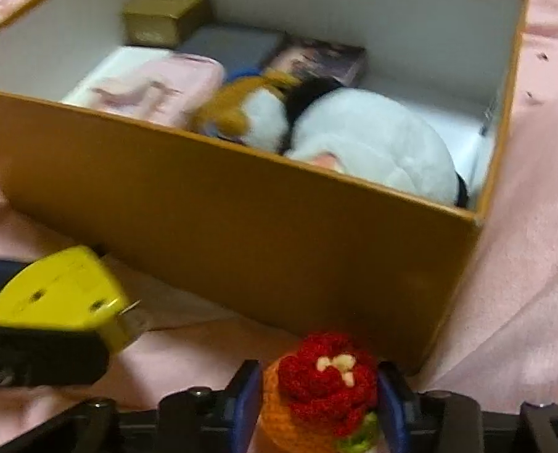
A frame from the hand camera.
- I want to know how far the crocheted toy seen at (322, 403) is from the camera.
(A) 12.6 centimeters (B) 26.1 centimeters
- (A) 12.6 centimeters
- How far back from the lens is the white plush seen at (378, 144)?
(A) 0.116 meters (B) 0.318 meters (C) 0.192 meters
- (C) 0.192 meters
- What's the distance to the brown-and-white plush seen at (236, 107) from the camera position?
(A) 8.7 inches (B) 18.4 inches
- (A) 8.7 inches
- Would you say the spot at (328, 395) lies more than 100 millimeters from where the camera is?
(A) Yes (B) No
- (A) Yes
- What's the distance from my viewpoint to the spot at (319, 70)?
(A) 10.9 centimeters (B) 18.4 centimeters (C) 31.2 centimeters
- (C) 31.2 centimeters
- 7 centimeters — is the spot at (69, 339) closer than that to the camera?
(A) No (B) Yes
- (A) No
